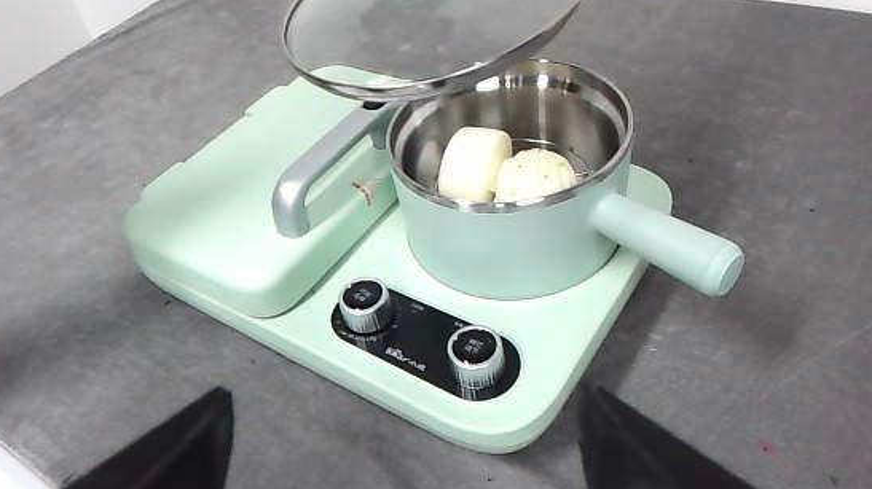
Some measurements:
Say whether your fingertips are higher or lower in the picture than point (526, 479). In the picture, the fingertips appear higher than point (526, 479).
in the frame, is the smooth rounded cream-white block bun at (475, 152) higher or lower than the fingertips The smooth rounded cream-white block bun at (475, 152) is higher in the frame.
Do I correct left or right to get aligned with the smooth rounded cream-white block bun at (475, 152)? The answer is right.
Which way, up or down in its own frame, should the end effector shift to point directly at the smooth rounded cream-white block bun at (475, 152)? The gripper should go down.
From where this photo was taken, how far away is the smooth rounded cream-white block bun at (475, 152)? I'd say 18.6 in.
